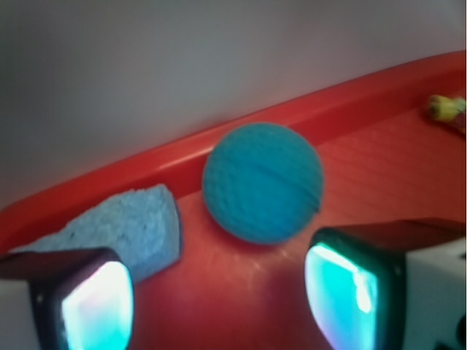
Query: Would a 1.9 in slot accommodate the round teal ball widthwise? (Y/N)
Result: Y
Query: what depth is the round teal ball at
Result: The depth is 2.8 in.
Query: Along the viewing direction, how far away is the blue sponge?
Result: It's 3.2 in away.
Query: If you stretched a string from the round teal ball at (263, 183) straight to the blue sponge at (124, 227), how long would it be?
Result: Roughly 1.9 in in a straight line.
